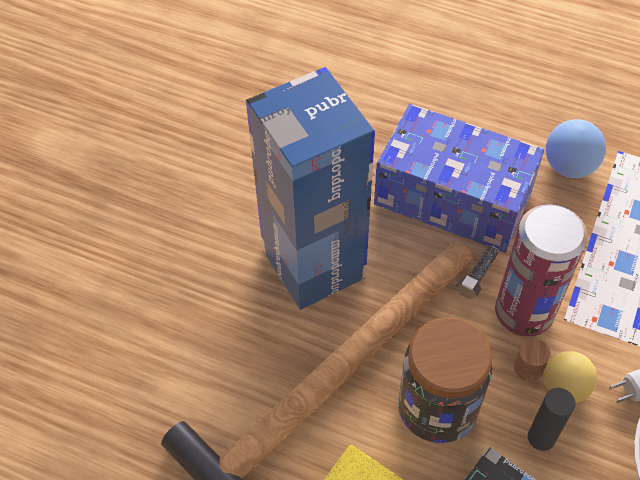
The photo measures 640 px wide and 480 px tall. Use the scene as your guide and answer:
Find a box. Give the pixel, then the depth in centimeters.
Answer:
(312, 184), 68.4 centimeters

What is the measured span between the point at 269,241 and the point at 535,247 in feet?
0.79

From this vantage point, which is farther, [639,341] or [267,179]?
[639,341]

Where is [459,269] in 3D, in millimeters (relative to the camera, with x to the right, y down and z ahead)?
(126, 27, 832)

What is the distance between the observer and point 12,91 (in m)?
0.98

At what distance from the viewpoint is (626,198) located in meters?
0.89

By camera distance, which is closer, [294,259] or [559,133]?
[294,259]

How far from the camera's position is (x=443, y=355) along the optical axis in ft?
2.26

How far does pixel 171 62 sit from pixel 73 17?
13.7 cm

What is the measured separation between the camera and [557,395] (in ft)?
2.30

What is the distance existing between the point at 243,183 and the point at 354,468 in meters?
0.32

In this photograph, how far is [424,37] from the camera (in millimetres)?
1018

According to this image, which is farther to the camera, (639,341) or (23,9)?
(23,9)

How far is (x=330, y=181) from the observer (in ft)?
2.27

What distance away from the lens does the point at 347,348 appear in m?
0.78

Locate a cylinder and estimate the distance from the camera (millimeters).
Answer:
(531, 359), 768 millimeters

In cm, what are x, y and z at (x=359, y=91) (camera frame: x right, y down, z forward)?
(4.2, -15.8, 97.4)

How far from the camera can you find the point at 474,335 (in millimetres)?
698

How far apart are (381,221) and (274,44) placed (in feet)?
0.86
